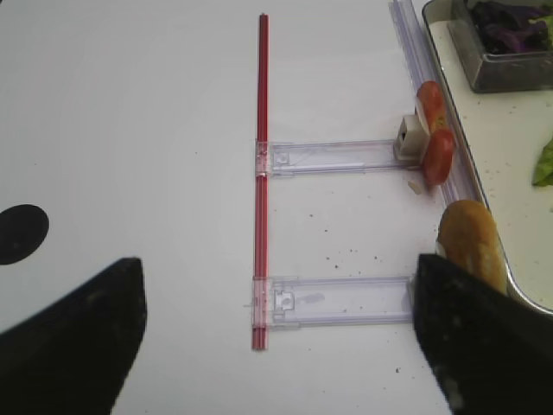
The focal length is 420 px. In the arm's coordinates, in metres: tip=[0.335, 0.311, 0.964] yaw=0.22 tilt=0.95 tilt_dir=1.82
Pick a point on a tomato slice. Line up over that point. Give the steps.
Tomato slice: at (438, 157)
Spot straight below the gripper: (286, 392)
Offset right in the image ≈ 0.126 m
Offset up in the image ≈ 0.164 m
Image right, in the arm's axes = (cos(yaw), sin(yaw)) = (cos(0.22), sin(0.22)) = (0.976, 0.218)
Image up, in the arm's axes = (-sin(yaw), cos(yaw)) = (-0.218, 0.976)
Move = offset right × image right + offset up × image up = 0.126 × (0.976, 0.218) + 0.164 × (-0.218, 0.976) = (0.087, 0.188) m
New position = tip + move = (0.335, 0.311) + (0.087, 0.188) = (0.422, 0.499) m
Length of the move = √(0.087² + 0.188²) = 0.207 m
Already lined up (within 0.02 m)? 0.207 ≥ 0.02, so no
